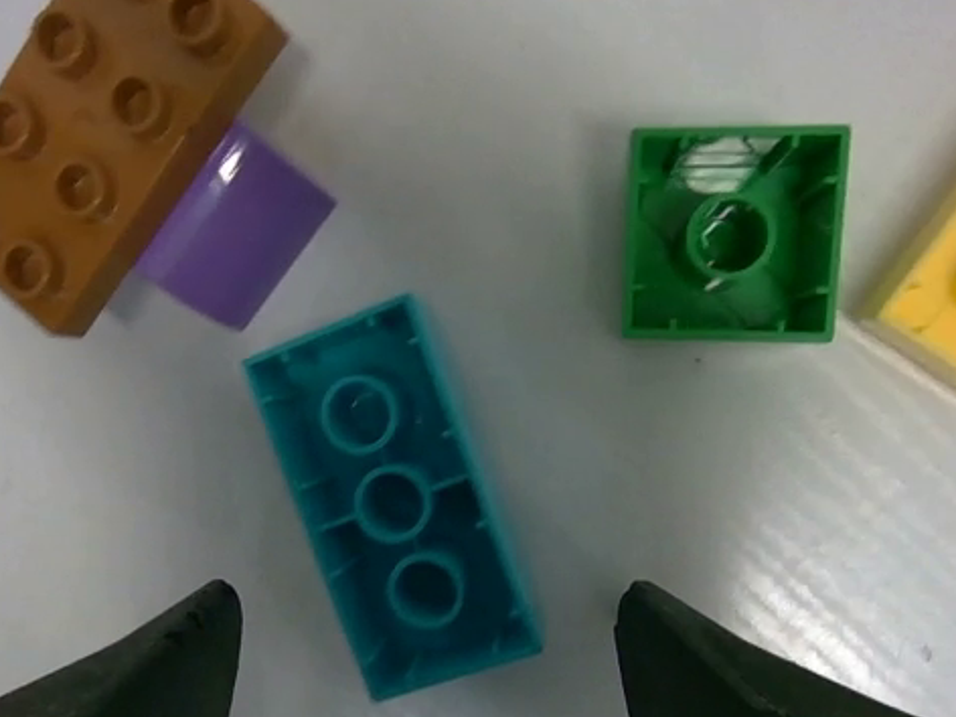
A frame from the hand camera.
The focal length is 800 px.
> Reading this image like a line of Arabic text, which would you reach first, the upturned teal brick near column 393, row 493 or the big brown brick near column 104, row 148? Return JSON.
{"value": "the upturned teal brick"}
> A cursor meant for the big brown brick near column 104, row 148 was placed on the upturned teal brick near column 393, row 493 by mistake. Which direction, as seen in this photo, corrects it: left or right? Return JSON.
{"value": "left"}
